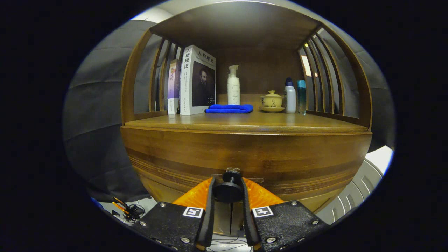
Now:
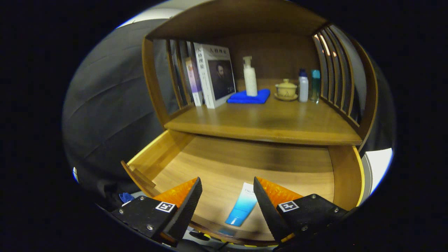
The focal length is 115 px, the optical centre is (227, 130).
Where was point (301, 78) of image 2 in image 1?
[287, 87]
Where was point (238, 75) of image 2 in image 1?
[220, 89]
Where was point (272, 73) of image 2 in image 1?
[256, 87]
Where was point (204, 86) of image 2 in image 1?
[183, 88]
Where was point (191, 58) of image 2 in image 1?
[177, 61]
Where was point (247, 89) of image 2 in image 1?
[229, 98]
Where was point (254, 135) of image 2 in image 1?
[248, 129]
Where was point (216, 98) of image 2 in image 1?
[193, 105]
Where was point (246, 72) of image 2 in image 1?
[230, 81]
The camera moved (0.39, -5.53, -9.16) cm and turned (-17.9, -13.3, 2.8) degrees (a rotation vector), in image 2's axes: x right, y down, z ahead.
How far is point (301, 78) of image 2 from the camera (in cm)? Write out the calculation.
Same point in image 1: (287, 87)
Lens distortion: too large to triangulate
Depth by eye ≈ 29.0 cm
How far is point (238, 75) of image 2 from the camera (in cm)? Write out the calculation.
Same point in image 1: (220, 89)
Lens distortion: too large to triangulate
Depth by eye ≈ 47.8 cm
